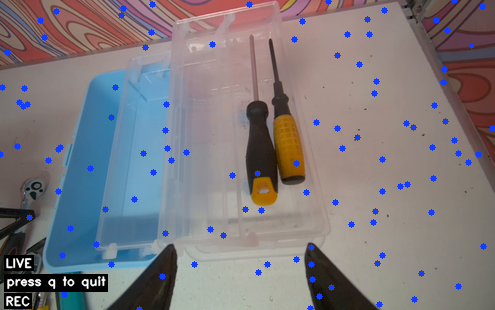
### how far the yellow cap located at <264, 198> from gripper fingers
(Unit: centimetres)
4.7 cm

